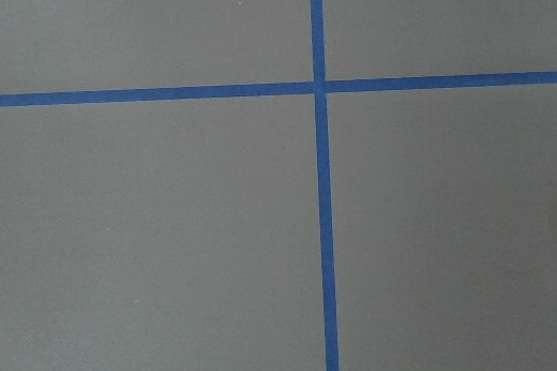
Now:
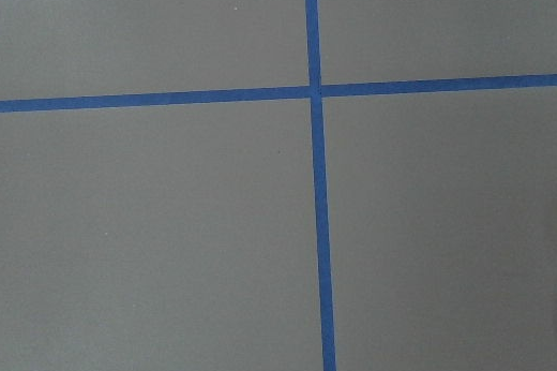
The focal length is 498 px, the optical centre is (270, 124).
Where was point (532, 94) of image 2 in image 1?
[538, 92]
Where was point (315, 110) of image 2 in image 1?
[319, 106]
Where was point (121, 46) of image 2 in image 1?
[124, 41]
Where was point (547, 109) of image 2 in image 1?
[553, 107]
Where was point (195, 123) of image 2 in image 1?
[198, 119]
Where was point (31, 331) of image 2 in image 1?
[32, 327]
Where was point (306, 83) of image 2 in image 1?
[311, 78]
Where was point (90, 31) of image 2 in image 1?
[93, 25]
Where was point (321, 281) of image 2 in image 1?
[325, 278]
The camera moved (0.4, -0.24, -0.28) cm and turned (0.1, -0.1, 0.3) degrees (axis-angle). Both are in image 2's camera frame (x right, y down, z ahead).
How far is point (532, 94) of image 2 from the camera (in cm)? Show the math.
Same point in image 1: (538, 92)
Lens distortion: small
Corrected for the turn = (538, 92) rotated by (-0.1, 0.1, -0.3) degrees = (539, 91)
Shift in x = 539 − 532 = 7 px, too small to triangulate
Depth ≈ 39.7 cm
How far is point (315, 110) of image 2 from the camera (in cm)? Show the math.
Same point in image 1: (319, 106)
Lens distortion: small
Corrected for the turn = (319, 106) rotated by (-0.1, 0.1, -0.3) degrees = (320, 107)
Shift in x = 320 − 315 = 5 px, too small to triangulate
Depth ≈ 40.4 cm
